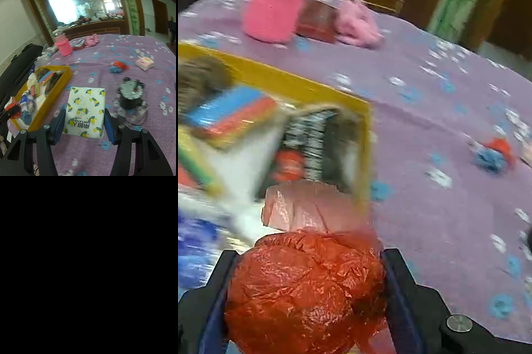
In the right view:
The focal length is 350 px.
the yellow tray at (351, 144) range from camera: 31.1 cm
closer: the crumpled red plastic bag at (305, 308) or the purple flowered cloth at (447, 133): The crumpled red plastic bag
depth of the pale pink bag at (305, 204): 12.7 cm
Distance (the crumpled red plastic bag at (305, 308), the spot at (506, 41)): 529.2 cm
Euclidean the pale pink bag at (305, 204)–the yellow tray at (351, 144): 18.8 cm
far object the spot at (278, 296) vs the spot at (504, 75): The spot at (504, 75)
